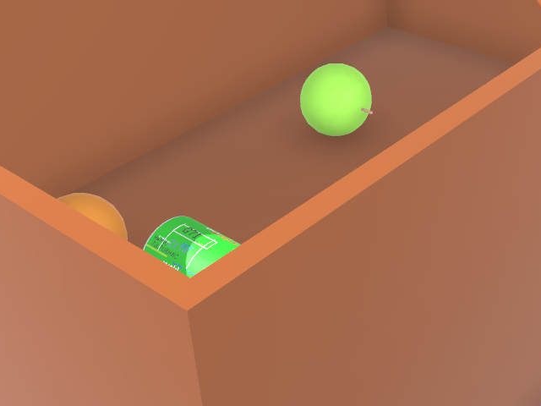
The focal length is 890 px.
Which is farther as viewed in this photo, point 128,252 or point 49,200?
point 49,200

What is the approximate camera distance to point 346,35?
2.897ft

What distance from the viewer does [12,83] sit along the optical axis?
627 mm

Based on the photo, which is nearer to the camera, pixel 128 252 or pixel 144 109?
pixel 128 252

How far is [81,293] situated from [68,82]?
409 mm

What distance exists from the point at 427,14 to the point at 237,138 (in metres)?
0.264

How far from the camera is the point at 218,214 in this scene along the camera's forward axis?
658 millimetres

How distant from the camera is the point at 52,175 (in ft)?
2.232

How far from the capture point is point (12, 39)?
61.5 cm

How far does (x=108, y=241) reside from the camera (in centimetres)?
26.4

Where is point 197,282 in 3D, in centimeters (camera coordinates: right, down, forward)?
(-2.0, 2.2, 24.4)

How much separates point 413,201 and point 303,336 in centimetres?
6.2

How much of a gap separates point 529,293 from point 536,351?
50 mm

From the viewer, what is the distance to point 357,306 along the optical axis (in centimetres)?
29.9

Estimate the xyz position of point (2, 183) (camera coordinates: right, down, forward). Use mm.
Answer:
(-88, -6, 295)

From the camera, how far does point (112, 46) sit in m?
0.678

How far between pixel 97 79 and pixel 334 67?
18.8 cm

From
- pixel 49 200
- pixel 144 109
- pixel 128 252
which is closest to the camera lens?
pixel 128 252

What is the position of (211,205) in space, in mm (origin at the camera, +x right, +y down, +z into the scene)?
(-44, 2, 668)

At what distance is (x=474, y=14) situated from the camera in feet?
2.766

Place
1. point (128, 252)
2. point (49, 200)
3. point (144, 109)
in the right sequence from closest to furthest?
point (128, 252) < point (49, 200) < point (144, 109)

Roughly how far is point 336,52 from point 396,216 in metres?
0.604
